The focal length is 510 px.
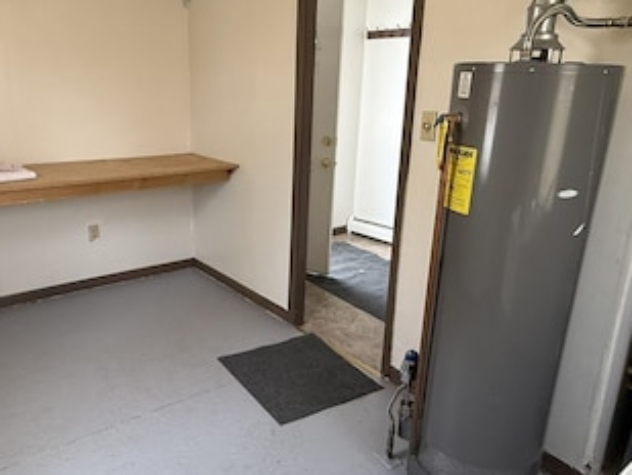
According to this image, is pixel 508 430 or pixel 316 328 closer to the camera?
pixel 508 430

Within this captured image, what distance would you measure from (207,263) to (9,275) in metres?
1.33

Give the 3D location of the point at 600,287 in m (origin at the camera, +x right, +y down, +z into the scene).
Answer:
(0.96, 0.17, 1.79)

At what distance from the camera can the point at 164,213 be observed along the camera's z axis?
375 centimetres

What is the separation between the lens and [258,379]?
2.55 m

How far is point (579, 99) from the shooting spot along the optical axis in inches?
55.4

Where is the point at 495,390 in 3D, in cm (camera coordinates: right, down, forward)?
(56, 48, 164)

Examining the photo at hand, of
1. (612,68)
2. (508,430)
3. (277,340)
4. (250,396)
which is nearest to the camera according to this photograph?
(612,68)

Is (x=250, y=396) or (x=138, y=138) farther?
(x=138, y=138)

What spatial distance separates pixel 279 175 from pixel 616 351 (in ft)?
6.22

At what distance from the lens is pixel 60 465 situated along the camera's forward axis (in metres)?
1.90

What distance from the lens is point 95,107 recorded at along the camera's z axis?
3263 millimetres

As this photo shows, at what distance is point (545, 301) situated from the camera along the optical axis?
5.18 ft

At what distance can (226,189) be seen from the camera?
3520 mm

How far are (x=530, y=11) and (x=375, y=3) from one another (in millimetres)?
3385

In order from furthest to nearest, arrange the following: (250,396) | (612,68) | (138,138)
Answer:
(138,138)
(250,396)
(612,68)

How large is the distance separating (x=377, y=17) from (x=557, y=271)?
371cm

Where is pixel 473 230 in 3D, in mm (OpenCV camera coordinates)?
(468, -20, 1574)

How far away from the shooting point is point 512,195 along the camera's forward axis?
149cm

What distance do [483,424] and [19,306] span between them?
289 centimetres

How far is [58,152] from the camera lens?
10.4ft

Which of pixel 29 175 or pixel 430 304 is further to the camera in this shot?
pixel 29 175

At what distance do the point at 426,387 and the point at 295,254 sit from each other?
4.51ft
